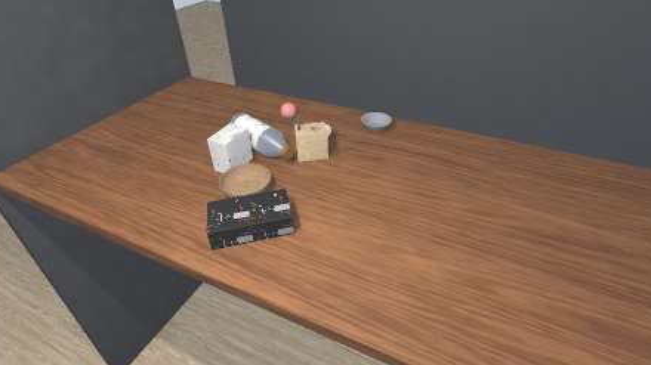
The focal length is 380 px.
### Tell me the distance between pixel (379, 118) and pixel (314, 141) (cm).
23.9

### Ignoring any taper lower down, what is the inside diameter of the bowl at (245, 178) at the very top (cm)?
10.3

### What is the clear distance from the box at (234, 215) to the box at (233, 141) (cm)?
12.8

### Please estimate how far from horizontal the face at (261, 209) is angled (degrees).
0

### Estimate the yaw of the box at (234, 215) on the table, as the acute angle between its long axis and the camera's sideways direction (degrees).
13

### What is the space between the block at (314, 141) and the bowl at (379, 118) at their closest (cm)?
11.9

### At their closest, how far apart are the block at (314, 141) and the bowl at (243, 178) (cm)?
9.3

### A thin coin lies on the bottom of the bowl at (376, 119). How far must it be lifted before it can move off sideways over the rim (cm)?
2.2

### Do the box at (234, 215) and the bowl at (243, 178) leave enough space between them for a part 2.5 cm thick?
No.

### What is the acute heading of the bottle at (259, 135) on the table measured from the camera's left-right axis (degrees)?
44

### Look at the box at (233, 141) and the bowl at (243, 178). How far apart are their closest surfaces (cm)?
1.6

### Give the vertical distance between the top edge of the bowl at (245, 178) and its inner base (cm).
3.0

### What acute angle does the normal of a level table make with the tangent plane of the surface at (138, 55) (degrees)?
0

